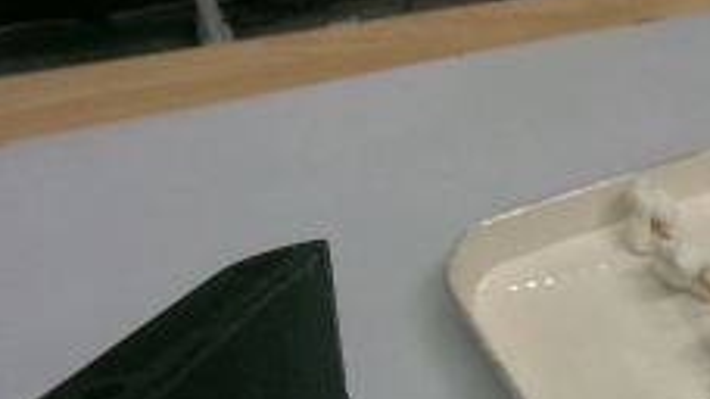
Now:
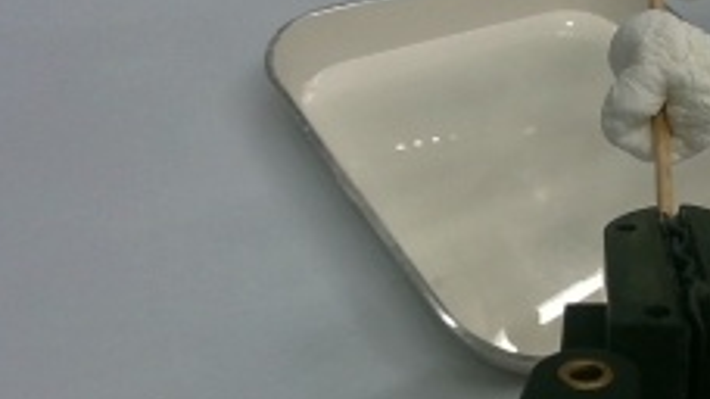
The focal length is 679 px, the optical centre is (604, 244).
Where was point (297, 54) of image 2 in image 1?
[469, 262]
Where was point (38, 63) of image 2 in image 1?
hidden
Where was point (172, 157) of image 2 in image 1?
[362, 367]
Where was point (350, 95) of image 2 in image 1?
[515, 296]
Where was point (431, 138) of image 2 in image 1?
[591, 341]
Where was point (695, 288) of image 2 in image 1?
on the gripper
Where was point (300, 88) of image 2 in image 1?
[471, 294]
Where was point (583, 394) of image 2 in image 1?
on the gripper
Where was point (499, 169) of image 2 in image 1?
[658, 373]
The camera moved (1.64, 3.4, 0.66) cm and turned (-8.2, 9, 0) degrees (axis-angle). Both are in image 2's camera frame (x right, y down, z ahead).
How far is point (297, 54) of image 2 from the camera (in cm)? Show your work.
In image 1: (469, 262)
Lens distortion: small
With the camera's turn undone = (469, 262) rotated by (8.2, -9, 0) degrees = (352, 163)
Shift in y = 163 − 54 = 109 px
Pixels from centre = 163 − 244 = -81 px
Depth = (focal length × move down − pixels from centre × move ahead) / shift = (679 × 3.4 − (-81) × 0.66) / 109 = (2308.6 − (-53.46)) / 109 = 2362.06 / 109 = 21.7 cm
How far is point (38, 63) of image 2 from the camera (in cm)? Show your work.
In image 1: hidden, so can't triangulate
Depth ≈ 20.5 cm
